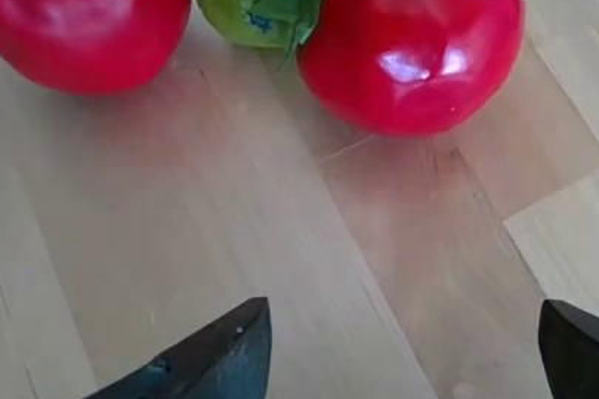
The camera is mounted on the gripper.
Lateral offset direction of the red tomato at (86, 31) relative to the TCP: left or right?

left

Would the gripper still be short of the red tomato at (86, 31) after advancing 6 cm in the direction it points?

no

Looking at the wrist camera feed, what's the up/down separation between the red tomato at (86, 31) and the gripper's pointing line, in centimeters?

up by 6.4

